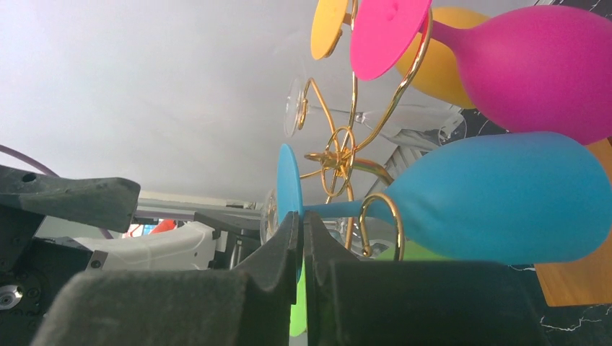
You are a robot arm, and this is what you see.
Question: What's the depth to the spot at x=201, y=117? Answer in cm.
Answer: It's roughly 56.3 centimeters from the lens.

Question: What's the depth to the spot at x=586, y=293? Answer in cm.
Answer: It's roughly 32.8 centimeters from the lens.

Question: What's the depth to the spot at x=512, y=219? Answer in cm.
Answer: It's roughly 13.3 centimeters from the lens.

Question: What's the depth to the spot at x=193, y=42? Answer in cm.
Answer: It's roughly 46.4 centimeters from the lens.

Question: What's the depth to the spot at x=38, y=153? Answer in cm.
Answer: It's roughly 56.8 centimeters from the lens.

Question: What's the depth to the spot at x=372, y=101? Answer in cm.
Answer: It's roughly 59.3 centimeters from the lens.

